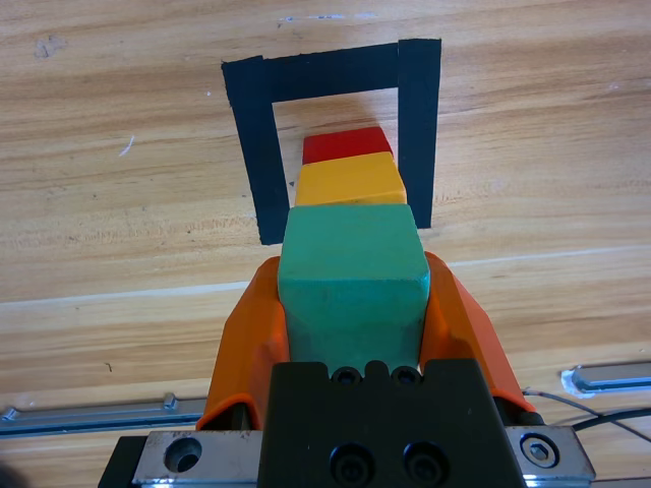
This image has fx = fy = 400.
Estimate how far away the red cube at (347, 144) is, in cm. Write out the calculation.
True size: about 3.9 cm
Endpoints: (304, 150), (386, 139)
Size in pixels = sqrt((386 - 304)^2 + (150 - 139)^2) = 83 px
Depth = focal length * true size / size in pixels = 400 * 3.9 / 83 = 18.8 cm
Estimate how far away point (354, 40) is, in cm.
18.2
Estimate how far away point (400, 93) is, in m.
0.20
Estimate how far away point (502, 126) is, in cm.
20.5
